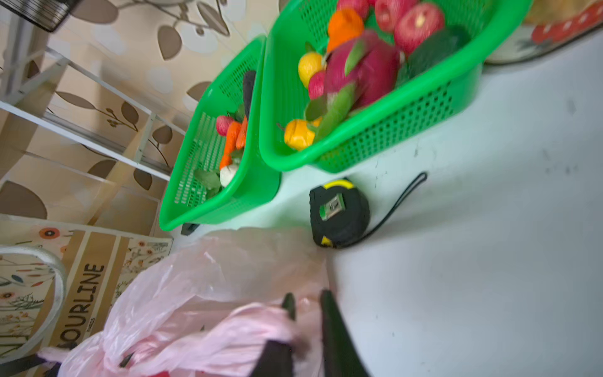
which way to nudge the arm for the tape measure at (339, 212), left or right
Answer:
right
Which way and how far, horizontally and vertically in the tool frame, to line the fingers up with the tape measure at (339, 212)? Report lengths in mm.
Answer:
36 to the right, 42 down
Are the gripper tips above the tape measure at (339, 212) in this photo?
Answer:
no
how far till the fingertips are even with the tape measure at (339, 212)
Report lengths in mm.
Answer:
129
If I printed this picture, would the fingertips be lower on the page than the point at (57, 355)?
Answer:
no
